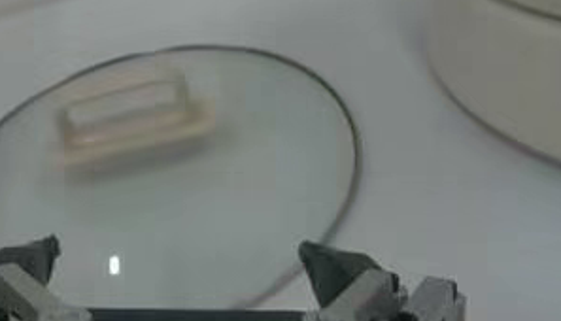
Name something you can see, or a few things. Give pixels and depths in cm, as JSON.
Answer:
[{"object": "cover", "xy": [146, 165], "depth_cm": 40.9}]

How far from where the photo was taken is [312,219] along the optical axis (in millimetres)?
360

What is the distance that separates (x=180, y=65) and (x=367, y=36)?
14.7 cm

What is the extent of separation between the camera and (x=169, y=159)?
41.1 cm

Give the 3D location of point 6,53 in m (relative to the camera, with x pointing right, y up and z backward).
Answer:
(-0.264, 0.102, -0.560)

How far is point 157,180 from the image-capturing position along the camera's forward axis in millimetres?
398

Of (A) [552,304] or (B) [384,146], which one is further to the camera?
(B) [384,146]

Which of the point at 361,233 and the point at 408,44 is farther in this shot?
the point at 408,44

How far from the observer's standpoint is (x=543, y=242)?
1.094 feet

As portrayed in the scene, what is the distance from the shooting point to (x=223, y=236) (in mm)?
359

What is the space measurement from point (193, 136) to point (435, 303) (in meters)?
0.269

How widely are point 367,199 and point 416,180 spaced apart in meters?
0.030

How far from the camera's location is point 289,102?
1.442ft

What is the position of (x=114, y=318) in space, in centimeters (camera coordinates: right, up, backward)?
(-4.3, -4.1, -16.1)

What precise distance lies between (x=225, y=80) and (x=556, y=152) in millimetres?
222

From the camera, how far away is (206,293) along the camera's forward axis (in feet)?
1.096

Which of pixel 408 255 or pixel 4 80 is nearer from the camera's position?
pixel 408 255

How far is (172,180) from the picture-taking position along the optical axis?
1.300 ft
